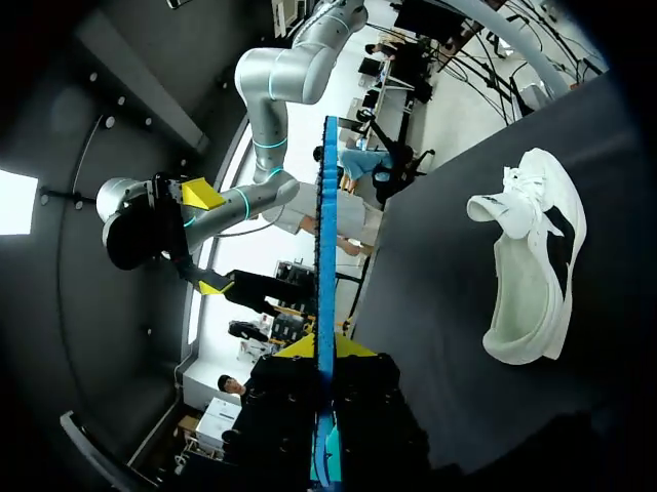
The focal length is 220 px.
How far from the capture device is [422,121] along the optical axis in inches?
106.88

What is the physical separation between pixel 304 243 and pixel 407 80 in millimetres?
3440

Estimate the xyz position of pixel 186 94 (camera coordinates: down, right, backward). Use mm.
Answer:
(-2186, -1955, -1937)

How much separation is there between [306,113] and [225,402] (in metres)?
4.97

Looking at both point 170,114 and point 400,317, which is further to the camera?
point 170,114

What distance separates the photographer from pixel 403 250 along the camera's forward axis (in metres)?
0.69

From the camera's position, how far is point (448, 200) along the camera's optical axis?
48.8cm

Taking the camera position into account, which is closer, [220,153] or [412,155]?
[412,155]

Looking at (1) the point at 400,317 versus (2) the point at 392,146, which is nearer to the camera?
(1) the point at 400,317

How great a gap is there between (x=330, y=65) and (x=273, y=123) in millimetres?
197

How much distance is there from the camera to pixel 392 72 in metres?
2.79

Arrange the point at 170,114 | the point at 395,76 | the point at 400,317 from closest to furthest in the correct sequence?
the point at 400,317 < the point at 170,114 < the point at 395,76

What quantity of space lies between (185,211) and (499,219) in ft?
1.69

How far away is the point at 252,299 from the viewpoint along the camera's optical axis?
82.06 inches

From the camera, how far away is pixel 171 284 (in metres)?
2.73

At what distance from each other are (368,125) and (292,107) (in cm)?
144.2

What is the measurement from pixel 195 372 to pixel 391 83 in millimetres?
6205

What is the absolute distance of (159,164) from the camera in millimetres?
2140

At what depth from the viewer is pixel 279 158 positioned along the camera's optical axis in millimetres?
573

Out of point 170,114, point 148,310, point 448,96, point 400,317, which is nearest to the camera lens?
point 400,317

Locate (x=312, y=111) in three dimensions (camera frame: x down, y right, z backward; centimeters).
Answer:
(-243.6, -24.3, -319.5)

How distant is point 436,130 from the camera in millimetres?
2217

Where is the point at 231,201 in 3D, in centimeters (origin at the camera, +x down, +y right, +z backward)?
(-12.2, -23.2, -48.5)
